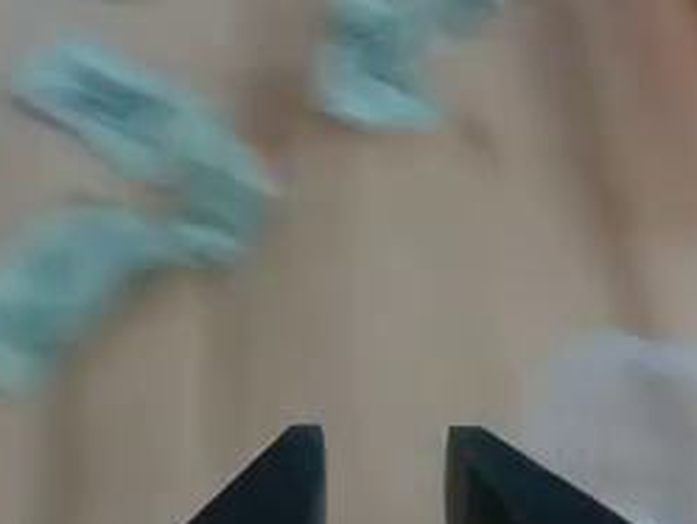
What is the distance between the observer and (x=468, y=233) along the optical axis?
27.9 centimetres

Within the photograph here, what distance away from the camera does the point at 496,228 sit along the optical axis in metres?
0.28

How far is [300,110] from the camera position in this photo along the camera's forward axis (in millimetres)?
291

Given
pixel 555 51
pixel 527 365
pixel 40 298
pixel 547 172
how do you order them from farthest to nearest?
1. pixel 555 51
2. pixel 547 172
3. pixel 527 365
4. pixel 40 298

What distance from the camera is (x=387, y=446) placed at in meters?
0.24

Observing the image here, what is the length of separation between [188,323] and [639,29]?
0.668ft

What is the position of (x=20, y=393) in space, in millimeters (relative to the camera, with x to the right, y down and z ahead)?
(-83, 33, 226)

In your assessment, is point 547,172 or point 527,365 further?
point 547,172

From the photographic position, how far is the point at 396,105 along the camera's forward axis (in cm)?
29.4

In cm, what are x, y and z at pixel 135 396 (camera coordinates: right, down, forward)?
(-5.5, 3.5, 23.2)

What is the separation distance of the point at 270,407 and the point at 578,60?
17.3 centimetres

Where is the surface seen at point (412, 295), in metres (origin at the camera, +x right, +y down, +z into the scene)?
(0.018, 0.010, 0.263)

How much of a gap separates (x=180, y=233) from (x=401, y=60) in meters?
0.10

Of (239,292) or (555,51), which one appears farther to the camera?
(555,51)

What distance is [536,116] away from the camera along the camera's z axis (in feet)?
1.01

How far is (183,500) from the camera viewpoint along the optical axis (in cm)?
22.0

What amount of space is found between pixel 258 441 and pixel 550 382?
84 millimetres

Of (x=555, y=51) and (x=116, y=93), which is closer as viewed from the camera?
(x=116, y=93)

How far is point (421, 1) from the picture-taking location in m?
0.33

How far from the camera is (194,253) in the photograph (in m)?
0.26

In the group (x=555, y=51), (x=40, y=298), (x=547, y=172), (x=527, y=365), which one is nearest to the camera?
(x=40, y=298)

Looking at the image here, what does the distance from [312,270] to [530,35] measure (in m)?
0.13

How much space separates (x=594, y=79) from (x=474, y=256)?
91 mm
